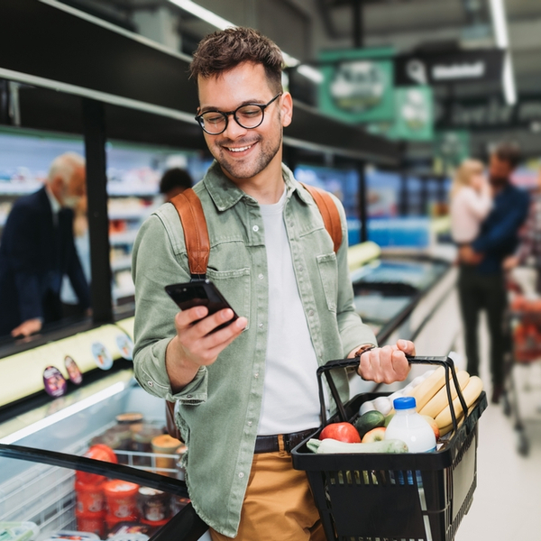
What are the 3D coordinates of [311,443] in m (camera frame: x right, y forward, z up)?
(0.09, 1.50, -0.40)

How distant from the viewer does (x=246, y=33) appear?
1621 mm

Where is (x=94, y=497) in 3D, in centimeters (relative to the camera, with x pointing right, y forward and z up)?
(-54, 197, -69)

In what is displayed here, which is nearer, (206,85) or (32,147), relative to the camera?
(206,85)

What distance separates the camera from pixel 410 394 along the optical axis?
75.0 inches

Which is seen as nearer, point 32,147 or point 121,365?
point 121,365

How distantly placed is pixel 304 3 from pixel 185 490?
5.69 metres

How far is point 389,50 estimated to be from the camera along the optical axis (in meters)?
7.77

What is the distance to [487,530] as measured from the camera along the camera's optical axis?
132 inches

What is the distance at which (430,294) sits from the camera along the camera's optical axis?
8.28m

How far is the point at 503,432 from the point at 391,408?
340 centimetres

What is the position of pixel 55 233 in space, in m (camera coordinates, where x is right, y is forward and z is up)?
(-1.69, 5.09, 0.29)

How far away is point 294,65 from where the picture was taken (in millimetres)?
4949

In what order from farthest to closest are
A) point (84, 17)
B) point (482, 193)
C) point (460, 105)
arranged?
point (460, 105) → point (482, 193) → point (84, 17)

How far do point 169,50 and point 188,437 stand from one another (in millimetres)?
1860

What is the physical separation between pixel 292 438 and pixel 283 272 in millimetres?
435

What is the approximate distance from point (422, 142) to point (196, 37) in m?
15.8

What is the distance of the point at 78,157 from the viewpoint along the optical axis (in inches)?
213

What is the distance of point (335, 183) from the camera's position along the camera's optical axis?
933 centimetres

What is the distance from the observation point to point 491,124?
1766 centimetres

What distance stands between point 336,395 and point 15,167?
4621 mm

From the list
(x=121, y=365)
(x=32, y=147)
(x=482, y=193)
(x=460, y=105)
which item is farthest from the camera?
(x=460, y=105)
